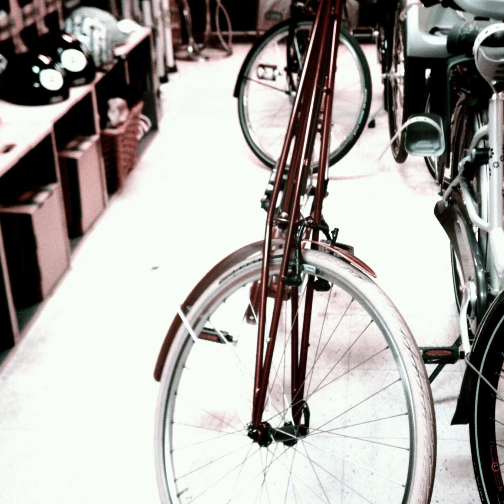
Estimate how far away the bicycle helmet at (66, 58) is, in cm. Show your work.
Opposite edges: (46, 35), (90, 82)
Real span ≈ 24.4 cm
Span in pixels = √((90 − 46)² + (82 − 35)²) = 64 px
Focal length ≈ 770 px
Distance from the camera = focal length × real span / span in pixels = 770 × 24.4 / 64 = 293.6 cm
